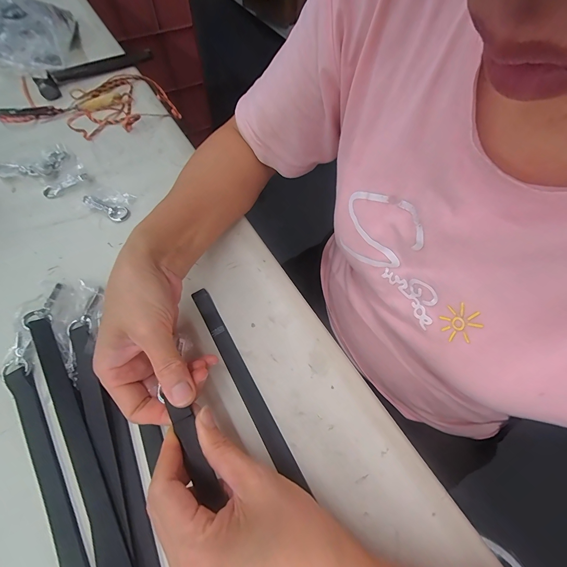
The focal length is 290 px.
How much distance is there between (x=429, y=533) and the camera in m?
0.210

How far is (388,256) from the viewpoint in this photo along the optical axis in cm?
24.9

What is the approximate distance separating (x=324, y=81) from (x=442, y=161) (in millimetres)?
117

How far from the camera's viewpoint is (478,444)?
377 mm

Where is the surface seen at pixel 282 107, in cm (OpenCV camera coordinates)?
(-0.1, -16.6, 27.9)

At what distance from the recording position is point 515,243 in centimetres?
17.0

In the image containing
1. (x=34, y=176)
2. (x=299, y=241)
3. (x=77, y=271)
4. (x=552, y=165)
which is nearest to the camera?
(x=552, y=165)

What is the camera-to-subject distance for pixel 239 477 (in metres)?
0.185

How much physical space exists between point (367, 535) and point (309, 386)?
0.109m

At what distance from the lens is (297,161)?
31.9 centimetres

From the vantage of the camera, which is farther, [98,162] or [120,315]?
[98,162]

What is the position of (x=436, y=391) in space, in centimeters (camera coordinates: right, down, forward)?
(17.5, 12.3, 33.6)

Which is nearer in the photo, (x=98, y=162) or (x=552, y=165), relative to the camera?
(x=552, y=165)

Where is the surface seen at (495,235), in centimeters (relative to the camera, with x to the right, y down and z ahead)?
(12.7, -2.9, 17.6)

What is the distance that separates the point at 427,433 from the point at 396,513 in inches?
7.40

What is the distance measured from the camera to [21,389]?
259 millimetres

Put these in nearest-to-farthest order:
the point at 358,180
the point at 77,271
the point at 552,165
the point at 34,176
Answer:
the point at 552,165, the point at 358,180, the point at 77,271, the point at 34,176

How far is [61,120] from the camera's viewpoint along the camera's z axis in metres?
0.437

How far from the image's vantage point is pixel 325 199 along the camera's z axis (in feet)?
1.674

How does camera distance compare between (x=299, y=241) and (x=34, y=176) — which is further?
(x=299, y=241)

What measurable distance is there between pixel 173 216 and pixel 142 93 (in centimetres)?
36.7

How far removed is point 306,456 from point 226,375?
95 millimetres

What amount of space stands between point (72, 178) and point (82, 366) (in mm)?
255
